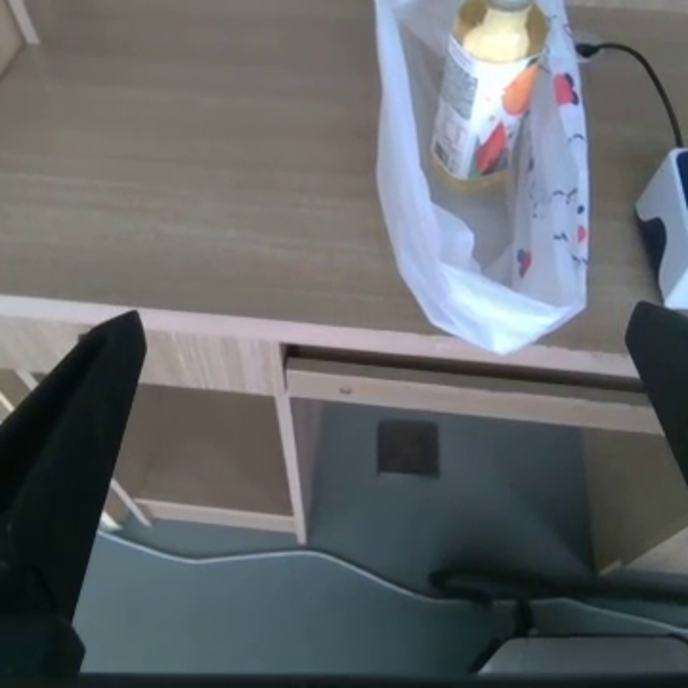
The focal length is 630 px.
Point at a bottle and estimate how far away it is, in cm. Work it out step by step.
Position in the image: (497, 41)
Edge pixels: (442, 82), (527, 103)
Size in pixels = √((527 − 442)² + (103 − 82)²) = 88 px
Physical size ≈ 6.6 cm
Depth = focal length × physical size ÷ size in pixels = 630 × 6.6 ÷ 88 = 47.2 cm
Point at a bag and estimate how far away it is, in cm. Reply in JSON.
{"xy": [530, 268], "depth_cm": 45.1}
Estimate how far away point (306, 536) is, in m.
1.050
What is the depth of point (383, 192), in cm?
47.9
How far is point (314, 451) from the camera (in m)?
1.073
